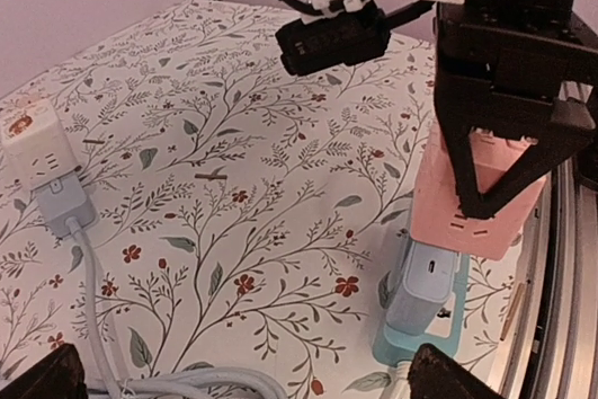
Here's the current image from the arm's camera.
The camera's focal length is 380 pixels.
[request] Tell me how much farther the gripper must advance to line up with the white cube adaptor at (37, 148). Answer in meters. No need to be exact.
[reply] 0.22 meters
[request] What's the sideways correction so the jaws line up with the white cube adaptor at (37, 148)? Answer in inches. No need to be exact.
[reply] Left: 7 inches
